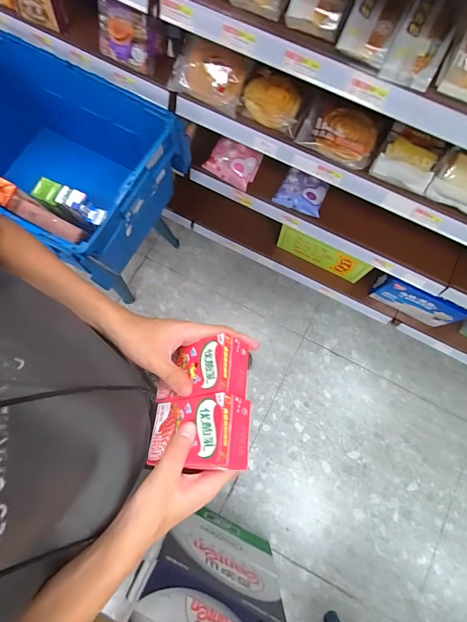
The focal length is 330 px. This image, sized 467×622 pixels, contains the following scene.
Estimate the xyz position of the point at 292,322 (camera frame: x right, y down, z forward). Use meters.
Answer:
(0.263, 0.051, 1.454)

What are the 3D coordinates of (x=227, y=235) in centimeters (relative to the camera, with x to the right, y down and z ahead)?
(-2.6, -31.4, 136.6)

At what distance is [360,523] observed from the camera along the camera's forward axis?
4.232 feet

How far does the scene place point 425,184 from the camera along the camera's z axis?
71.8cm

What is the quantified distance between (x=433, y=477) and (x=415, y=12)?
4.867 feet

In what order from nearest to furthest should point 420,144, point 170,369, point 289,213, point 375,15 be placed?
point 170,369 < point 375,15 < point 420,144 < point 289,213

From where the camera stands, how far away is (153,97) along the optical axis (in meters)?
0.837

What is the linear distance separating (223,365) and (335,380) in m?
1.206

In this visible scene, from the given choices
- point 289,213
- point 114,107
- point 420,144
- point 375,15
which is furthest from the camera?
point 289,213

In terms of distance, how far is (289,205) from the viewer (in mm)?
1036

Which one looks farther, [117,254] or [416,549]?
[416,549]

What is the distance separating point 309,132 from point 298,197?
27.9cm

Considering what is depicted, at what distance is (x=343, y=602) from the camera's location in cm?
121.3

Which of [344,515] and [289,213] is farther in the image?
[344,515]

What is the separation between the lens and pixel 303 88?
800 millimetres

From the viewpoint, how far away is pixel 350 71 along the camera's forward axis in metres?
0.553

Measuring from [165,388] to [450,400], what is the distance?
1.476 meters

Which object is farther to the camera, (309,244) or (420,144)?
(309,244)

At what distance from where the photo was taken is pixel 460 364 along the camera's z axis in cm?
136.4

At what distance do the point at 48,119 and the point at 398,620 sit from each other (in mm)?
2106

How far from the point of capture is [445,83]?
52.4 centimetres

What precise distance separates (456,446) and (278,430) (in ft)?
2.422

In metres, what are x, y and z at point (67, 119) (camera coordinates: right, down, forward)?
(-0.491, -0.568, 0.967)
